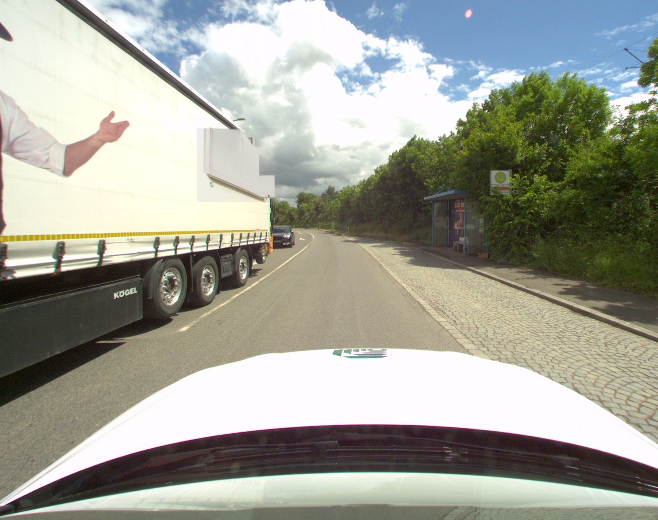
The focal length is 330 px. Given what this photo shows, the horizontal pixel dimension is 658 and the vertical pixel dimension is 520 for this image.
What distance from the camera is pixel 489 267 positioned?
10.6 m

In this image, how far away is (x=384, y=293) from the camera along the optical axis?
24.0 feet

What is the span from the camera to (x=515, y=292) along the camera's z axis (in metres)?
7.24

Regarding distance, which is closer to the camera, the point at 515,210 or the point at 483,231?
the point at 515,210

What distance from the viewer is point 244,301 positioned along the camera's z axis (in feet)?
23.6

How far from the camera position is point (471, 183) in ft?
42.9

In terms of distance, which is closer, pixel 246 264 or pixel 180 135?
pixel 180 135

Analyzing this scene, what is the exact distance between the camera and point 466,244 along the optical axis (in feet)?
46.7

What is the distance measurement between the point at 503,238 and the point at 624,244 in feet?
12.2

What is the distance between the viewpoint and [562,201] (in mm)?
9573

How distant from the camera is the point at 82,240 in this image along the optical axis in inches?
146

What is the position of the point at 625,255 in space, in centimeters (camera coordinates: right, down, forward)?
(749, -9, 790)

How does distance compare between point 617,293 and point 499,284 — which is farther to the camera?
point 499,284

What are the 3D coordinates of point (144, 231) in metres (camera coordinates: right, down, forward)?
(-2.50, -0.39, 4.76)

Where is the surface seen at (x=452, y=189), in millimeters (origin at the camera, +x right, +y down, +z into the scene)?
(5995, -3349, 15480)

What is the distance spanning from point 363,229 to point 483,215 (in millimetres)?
29500

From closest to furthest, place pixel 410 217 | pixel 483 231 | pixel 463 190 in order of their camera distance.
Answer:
pixel 483 231 < pixel 463 190 < pixel 410 217

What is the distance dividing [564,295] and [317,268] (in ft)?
24.3

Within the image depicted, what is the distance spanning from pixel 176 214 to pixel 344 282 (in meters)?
4.68

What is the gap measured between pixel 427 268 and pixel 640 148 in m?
6.62

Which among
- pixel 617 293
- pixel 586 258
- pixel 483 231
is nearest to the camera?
pixel 617 293

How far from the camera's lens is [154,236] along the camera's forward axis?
4998 mm

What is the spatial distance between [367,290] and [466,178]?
338 inches
